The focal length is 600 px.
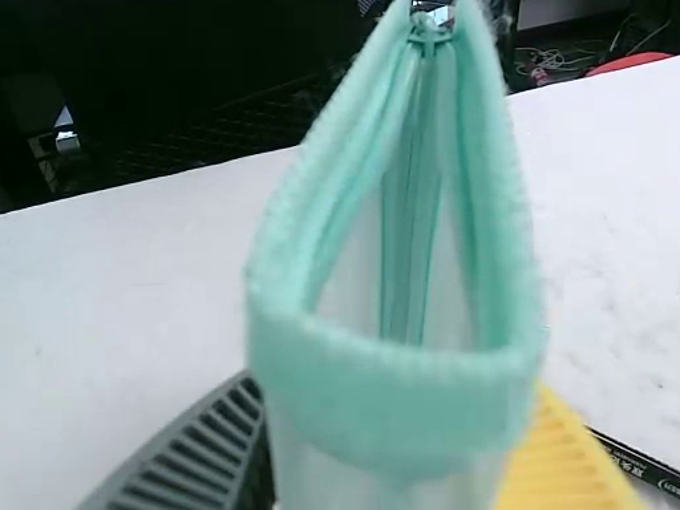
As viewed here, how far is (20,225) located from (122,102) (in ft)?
1.301

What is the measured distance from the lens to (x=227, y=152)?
892 millimetres

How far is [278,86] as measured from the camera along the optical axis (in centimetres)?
85.4

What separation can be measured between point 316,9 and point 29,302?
22.47 inches

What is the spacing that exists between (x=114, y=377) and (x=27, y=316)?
0.092 meters

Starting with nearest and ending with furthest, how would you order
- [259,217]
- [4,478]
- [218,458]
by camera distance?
[218,458] → [4,478] → [259,217]

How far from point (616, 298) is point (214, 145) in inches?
25.99

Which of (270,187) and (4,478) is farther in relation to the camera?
(270,187)

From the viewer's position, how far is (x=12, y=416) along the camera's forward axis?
32.4 cm

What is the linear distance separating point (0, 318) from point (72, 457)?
0.134 meters

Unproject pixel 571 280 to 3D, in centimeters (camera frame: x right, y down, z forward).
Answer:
(14.2, 1.6, 36.9)

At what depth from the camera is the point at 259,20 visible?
30.98 inches

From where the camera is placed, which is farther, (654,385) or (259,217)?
(259,217)

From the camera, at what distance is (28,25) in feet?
2.349

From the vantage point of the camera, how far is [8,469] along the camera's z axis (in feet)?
0.983

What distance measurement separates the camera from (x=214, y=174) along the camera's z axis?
0.479 metres

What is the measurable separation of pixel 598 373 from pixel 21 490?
0.956 feet

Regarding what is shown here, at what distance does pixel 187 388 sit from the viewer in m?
0.322

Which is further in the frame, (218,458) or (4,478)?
(4,478)

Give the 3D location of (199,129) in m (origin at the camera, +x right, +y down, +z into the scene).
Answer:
(-0.202, -0.181, 0.862)

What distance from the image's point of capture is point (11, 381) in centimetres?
34.3

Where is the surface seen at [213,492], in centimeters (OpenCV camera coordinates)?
(-1.8, 3.3, 8.6)

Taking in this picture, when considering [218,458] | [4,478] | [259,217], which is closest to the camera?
[218,458]
